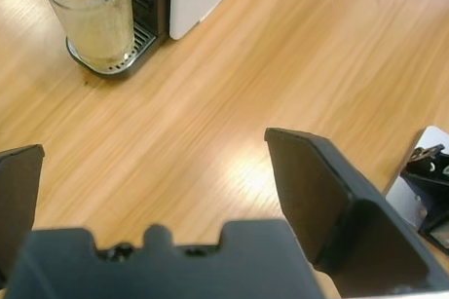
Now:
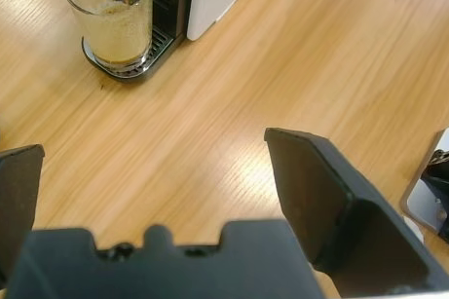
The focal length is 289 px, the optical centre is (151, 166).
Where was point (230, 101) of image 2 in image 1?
[211, 99]
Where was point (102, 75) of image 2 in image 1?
[86, 72]
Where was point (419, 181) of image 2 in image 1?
[398, 178]
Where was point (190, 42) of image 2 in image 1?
[173, 41]
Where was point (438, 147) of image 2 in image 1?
[419, 145]
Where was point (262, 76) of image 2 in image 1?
[244, 75]
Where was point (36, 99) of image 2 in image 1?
[21, 95]
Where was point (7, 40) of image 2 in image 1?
out of view
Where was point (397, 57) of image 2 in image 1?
[379, 58]
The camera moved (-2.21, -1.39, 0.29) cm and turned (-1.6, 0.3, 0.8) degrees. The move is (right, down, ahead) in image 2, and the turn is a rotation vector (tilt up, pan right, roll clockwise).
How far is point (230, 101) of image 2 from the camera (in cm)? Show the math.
Match in image 1: (211, 99)
Lens distortion: small
With the camera's turn undone = (211, 99) rotated by (1.6, -0.3, -0.8) degrees = (209, 90)
Disparity in x = 209 - 230 = -21 px
Pixels from centre = 209 - 151 = 58 px
Depth = (focal length × move right - pixels from centre × move ahead) / disparity = (289 × (-2.21) - 58 × 0.29) / (-21) = (-638.69 - 16.82) / (-21) = -655.51 / (-21) = 31.2 cm
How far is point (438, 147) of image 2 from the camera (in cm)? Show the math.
Match in image 1: (419, 145)
Lens distortion: too large to triangulate
Estimated depth ≈ 29.4 cm
